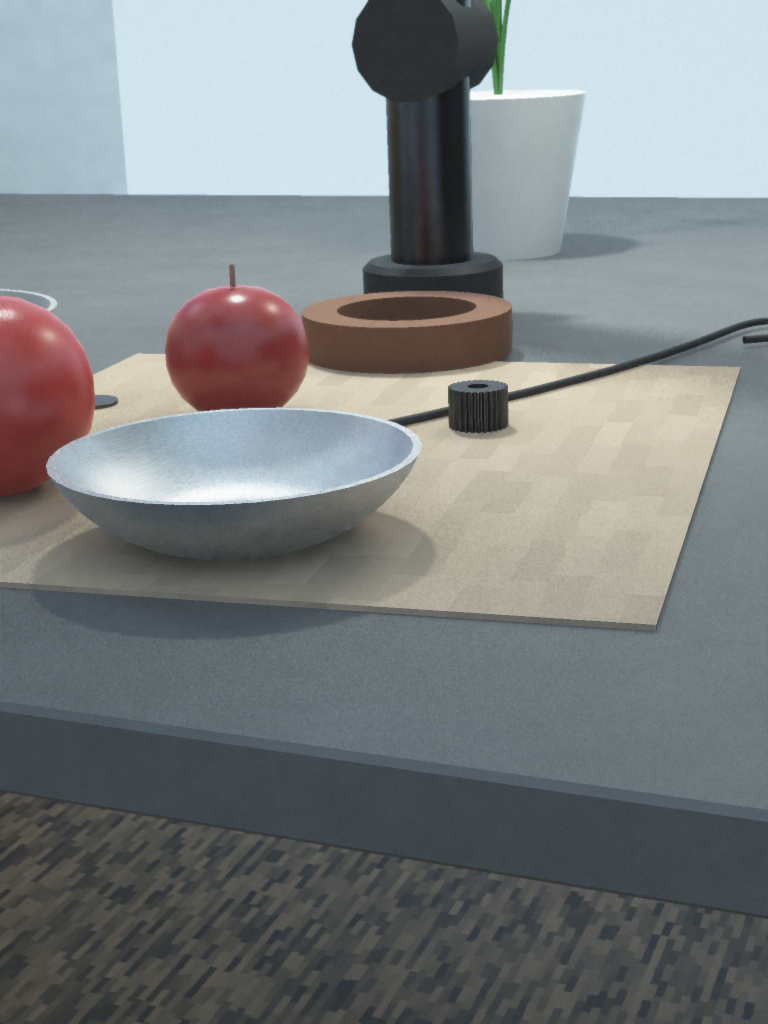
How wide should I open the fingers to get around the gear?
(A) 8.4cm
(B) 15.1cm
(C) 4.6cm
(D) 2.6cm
D
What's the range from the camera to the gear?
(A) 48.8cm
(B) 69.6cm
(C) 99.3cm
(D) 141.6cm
B
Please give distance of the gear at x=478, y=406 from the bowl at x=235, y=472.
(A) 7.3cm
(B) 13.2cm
B
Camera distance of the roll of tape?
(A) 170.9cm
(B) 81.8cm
B
